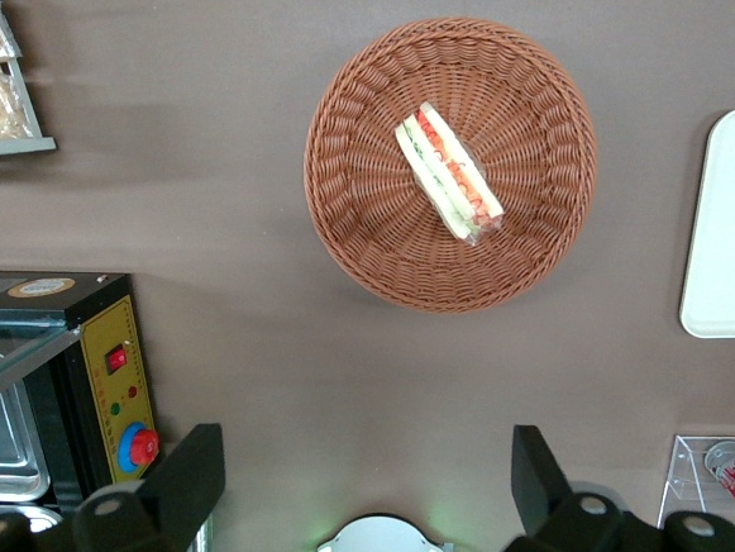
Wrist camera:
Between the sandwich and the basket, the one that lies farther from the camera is the basket.
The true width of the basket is 290 millimetres.
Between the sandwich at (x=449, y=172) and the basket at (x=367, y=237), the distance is 144 millimetres.
